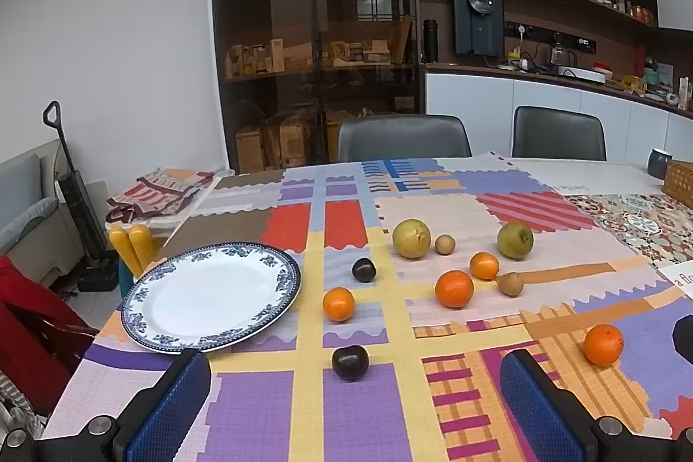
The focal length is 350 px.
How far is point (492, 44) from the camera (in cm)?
144.2
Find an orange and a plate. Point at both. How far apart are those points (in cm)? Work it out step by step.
Orange: pixel (452, 287), depth ≈ 33.7 cm
Plate: pixel (208, 298), depth ≈ 37.5 cm
Gap across the image ≈ 26.4 cm
Depth gap = 37.5 − 33.7 = 3.8 cm
Distance = √(gap across the image² + depth gap²) = √(26.4² + 3.8²) = 26.7 cm
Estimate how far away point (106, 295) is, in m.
1.601
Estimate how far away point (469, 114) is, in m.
1.288
